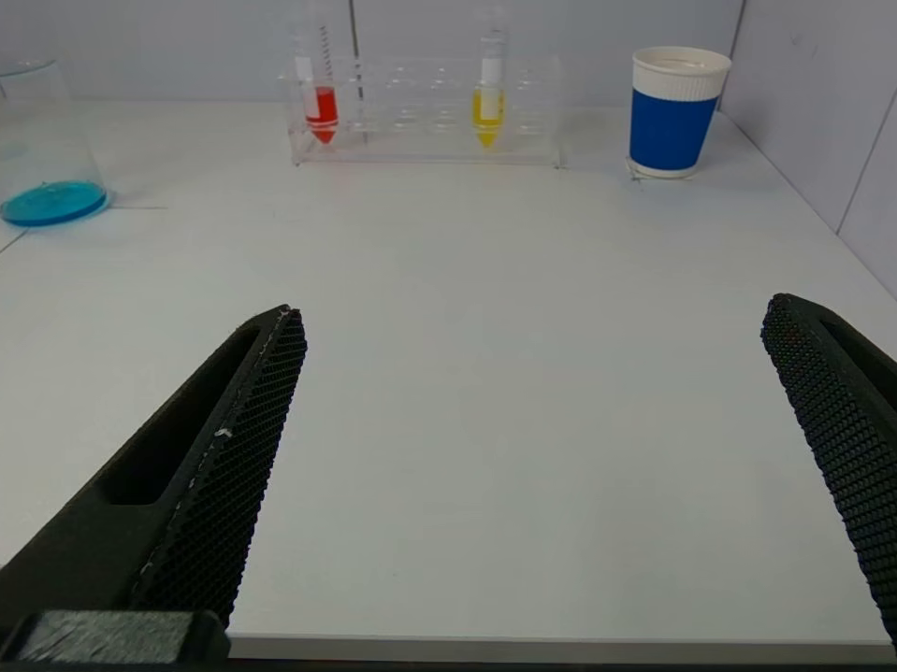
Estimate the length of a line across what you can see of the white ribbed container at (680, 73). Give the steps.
Physical size ~ 10.9 cm
Edges: (677, 177), (682, 46)
Size in pixels = sqrt((682 - 677)**2 + (177 - 46)**2) = 131 px
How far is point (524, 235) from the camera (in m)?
0.44
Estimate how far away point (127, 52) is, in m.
0.64
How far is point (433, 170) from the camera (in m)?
0.53
